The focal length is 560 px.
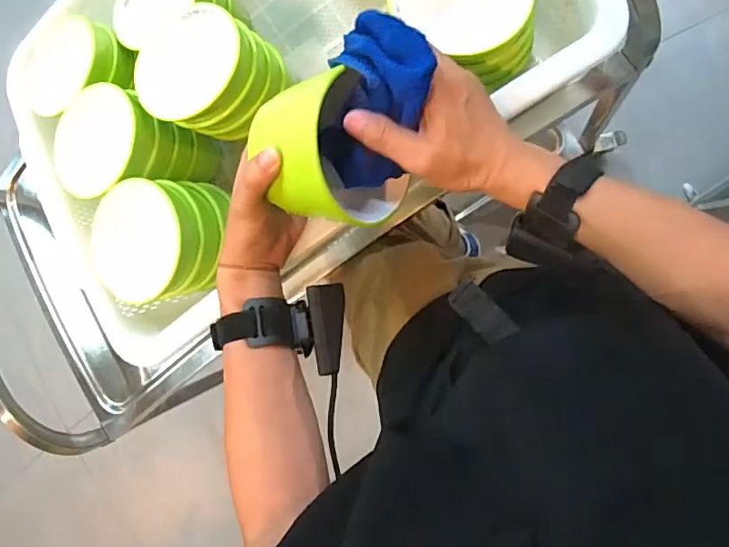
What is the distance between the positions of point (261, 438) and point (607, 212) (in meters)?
0.268

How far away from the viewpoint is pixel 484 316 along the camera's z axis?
1.296 ft

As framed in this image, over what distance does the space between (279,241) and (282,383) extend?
0.341 feet

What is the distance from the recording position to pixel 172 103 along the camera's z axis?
17.65 inches

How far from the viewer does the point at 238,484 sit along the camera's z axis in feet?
1.188

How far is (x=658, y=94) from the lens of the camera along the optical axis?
3.510 ft

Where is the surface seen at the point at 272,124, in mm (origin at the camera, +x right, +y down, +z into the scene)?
(-59, -94, 345)

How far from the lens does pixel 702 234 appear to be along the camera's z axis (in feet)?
0.911

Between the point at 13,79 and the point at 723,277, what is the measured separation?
2.259ft

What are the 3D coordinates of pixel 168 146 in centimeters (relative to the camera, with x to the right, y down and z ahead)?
(-19.3, -12.6, 51.7)

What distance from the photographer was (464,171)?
35.2cm

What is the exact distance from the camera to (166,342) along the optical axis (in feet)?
1.574

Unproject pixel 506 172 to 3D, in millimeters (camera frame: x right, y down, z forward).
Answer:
(90, -66, 350)

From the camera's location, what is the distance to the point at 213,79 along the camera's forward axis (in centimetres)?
43.7

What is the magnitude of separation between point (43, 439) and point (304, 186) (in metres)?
0.534

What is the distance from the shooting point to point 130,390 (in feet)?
2.202
